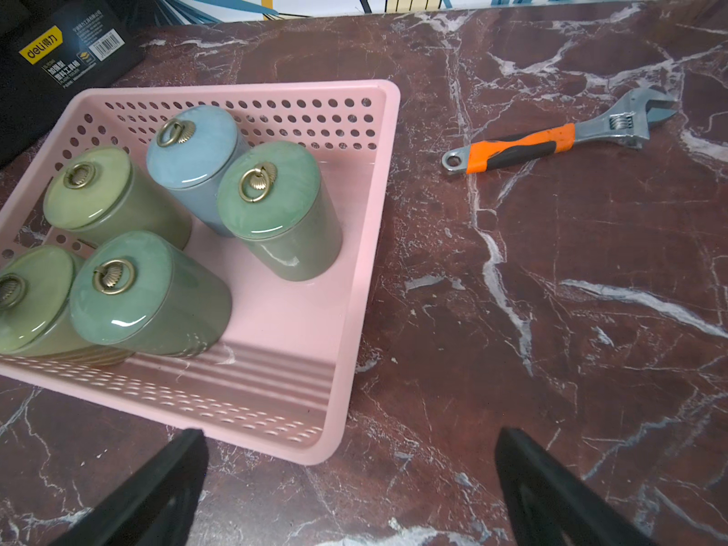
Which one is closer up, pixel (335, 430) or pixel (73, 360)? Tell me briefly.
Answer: Pixel (335, 430) is closer.
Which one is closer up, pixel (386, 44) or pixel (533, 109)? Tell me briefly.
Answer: Pixel (533, 109) is closer.
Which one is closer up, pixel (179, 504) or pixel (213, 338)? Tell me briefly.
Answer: Pixel (179, 504) is closer.
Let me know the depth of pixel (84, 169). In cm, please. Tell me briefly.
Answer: Somewhere near 23.7 cm.
